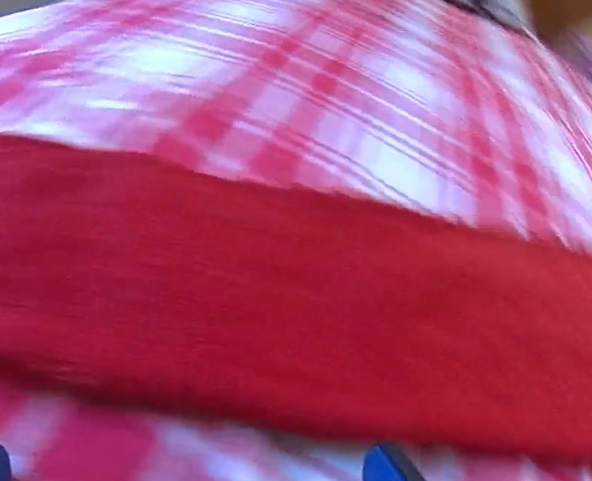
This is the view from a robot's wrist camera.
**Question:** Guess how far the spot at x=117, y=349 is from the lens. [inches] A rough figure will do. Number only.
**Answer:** 5

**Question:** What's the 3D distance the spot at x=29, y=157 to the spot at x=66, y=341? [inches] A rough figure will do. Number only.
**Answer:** 3

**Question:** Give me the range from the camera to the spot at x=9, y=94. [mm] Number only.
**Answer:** 207

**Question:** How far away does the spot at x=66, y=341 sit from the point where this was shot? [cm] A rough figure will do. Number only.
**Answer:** 11

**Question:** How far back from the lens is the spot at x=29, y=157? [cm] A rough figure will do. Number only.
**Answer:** 15

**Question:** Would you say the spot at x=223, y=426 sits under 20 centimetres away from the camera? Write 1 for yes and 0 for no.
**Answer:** 1

